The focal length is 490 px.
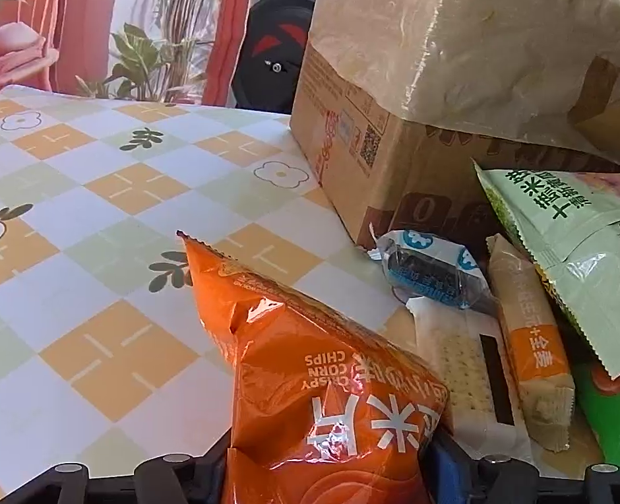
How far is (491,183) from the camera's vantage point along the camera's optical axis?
0.266 m

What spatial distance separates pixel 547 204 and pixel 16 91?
0.490 metres

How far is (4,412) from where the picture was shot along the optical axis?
0.527ft

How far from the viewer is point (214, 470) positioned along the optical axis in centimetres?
10.2

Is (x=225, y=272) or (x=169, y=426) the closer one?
(x=225, y=272)

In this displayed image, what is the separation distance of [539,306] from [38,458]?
24.5cm

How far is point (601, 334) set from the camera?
19.1 cm

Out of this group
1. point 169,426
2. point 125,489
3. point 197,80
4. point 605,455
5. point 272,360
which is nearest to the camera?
point 125,489

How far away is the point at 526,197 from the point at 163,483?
0.769ft

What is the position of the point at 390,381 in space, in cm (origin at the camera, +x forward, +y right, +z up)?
(11.7, 2.0, -3.1)

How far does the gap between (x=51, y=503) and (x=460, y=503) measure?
0.085 m

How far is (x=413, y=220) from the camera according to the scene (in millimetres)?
305

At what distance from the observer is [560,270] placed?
21.9 cm

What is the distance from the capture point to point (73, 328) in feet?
0.669

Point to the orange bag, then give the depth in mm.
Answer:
(324, 400), 110 mm

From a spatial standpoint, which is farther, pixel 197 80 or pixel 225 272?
pixel 197 80

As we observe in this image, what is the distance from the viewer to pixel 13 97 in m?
0.412

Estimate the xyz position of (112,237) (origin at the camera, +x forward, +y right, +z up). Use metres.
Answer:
(0.262, -0.110, 0.011)
